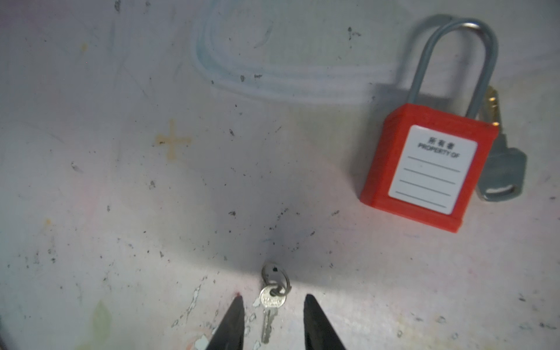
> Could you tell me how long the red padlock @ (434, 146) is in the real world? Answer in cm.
approximately 9.6 centimetres
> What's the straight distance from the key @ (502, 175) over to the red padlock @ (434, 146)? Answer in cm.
approximately 4.9 centimetres
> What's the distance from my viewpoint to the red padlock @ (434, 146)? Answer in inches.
approximately 3.3 inches
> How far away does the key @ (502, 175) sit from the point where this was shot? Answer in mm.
approximately 98 millimetres
